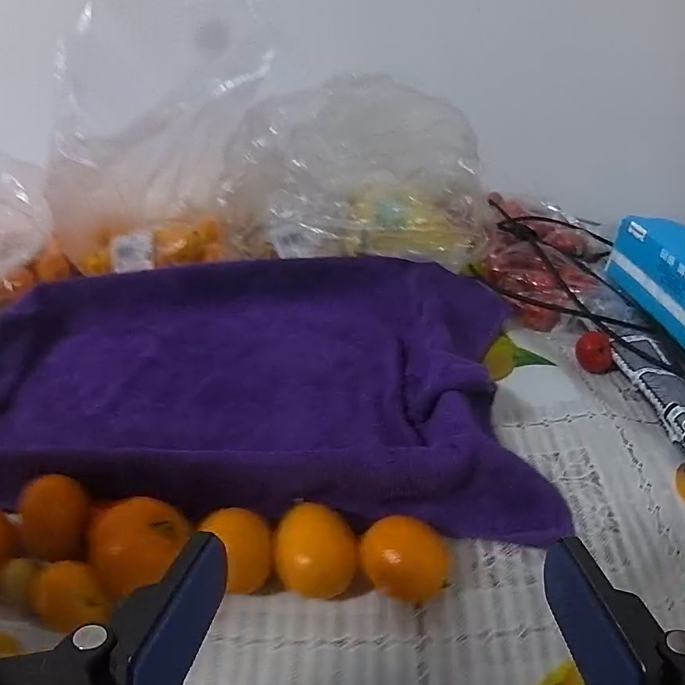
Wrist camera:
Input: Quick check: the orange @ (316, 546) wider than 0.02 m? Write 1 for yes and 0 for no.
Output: 1
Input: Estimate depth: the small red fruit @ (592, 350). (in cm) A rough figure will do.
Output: From the viewpoint of this photo, the small red fruit @ (592, 350) is 29 cm away.
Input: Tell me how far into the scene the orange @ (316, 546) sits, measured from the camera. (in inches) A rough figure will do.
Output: Seen from the camera, the orange @ (316, 546) lies at a depth of 7 in.
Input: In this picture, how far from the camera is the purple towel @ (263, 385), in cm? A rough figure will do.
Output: The estimated depth of the purple towel @ (263, 385) from the camera is 28 cm.
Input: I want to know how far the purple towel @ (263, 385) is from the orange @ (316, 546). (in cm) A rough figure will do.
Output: Taking depth into account, the purple towel @ (263, 385) and the orange @ (316, 546) are 13 cm apart.
